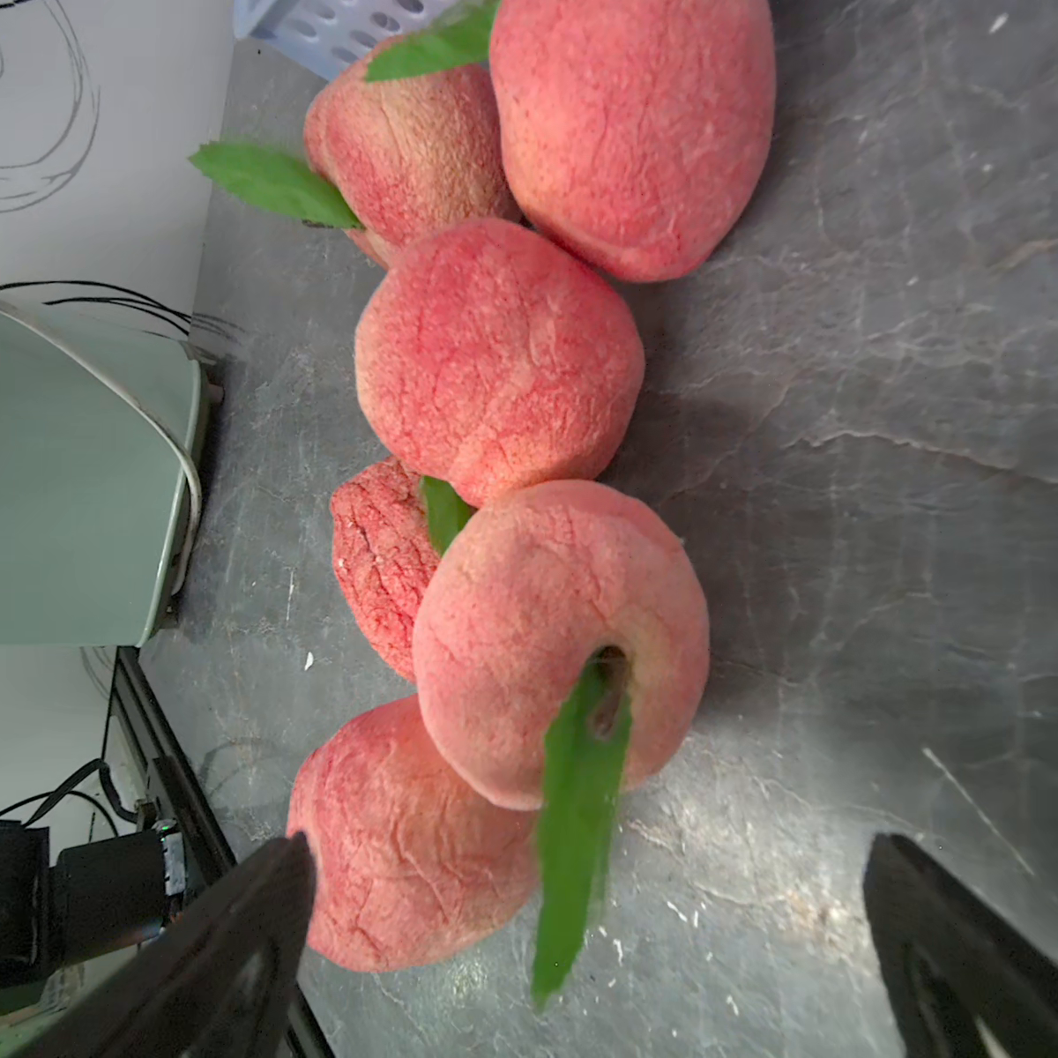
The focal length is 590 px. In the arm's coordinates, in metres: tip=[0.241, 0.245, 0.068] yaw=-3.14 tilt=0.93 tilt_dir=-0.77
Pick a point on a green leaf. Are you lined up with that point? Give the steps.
Green leaf: at (576, 825)
Spot straight below the gripper: (772, 786)
Gap right in the image ≈ -0.008 m
Gap up in the image ≈ 0.003 m
Image right, in the arm's axes = (cos(yaw), sin(yaw)) = (cos(-3.14), sin(-3.14)) = (-1.000, -0.002)
Image up, in the arm's axes = (-sin(yaw), cos(yaw)) = (0.002, -1.000)
Move = gap right * image right + gap up * image up = -0.008 * (-1.000, -0.002) + 0.003 * (0.002, -1.000) = (0.008, -0.003) m
Goal = tip + move = (0.241, 0.245) + (0.008, -0.003) = (0.249, 0.242) m
Distance to move = sqrt(0.008^2 + (-0.003)^2) = 0.009 m
Lined up (within 0.02 m)? 0.009 < 0.02, so yes
